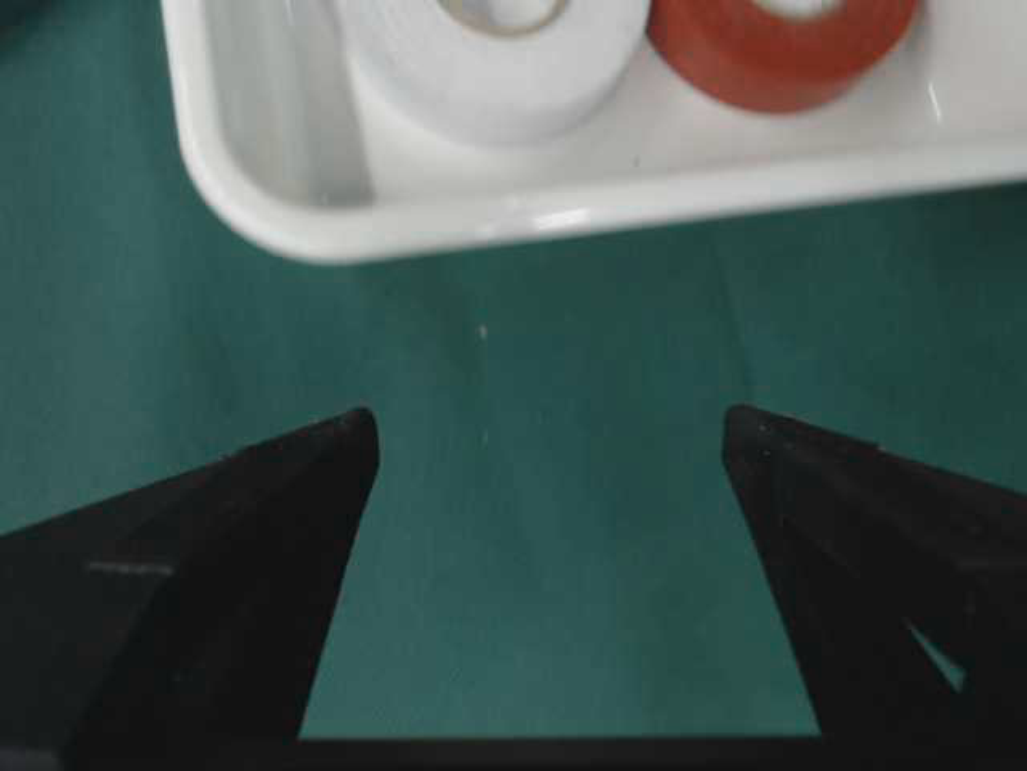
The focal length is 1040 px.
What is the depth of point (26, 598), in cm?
8.3
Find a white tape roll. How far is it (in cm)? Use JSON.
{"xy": [490, 71], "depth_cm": 26.1}
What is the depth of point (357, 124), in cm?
26.7
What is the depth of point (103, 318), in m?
0.248
